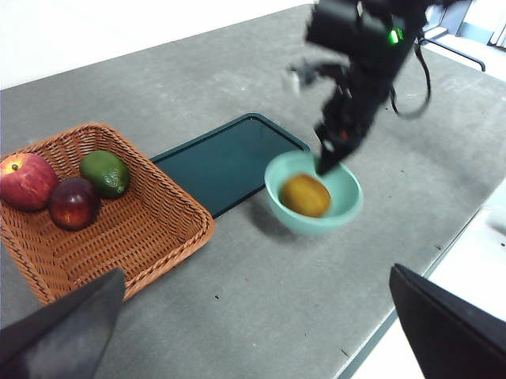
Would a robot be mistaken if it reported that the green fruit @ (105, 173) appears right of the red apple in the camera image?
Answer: no
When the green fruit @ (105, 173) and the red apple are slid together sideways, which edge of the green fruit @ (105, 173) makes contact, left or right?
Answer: left
